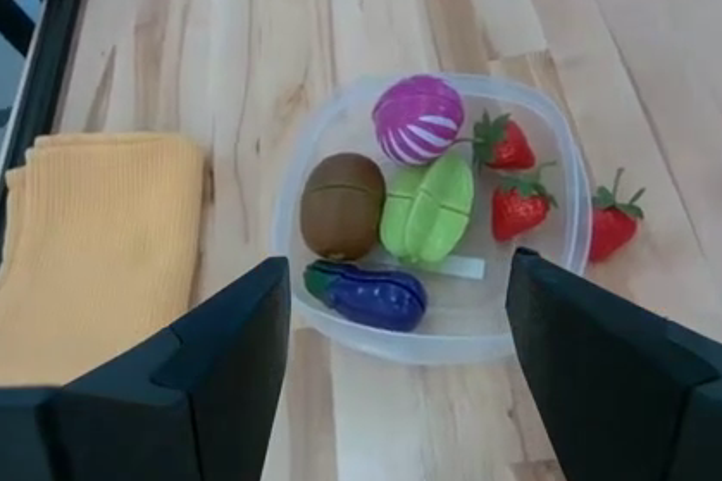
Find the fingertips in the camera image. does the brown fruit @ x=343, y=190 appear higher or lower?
higher
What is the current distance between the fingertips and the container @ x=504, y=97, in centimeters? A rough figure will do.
around 25 cm
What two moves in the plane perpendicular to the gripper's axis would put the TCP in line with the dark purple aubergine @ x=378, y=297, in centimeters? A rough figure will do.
right: 1 cm and down: 11 cm
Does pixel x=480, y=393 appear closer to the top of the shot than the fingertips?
no
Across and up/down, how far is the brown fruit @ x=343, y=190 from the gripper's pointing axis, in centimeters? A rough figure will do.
left: 1 cm and down: 6 cm
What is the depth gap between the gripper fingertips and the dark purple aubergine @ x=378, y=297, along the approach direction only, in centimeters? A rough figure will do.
around 17 cm
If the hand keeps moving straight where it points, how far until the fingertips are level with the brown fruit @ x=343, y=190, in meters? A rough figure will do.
around 0.20 m
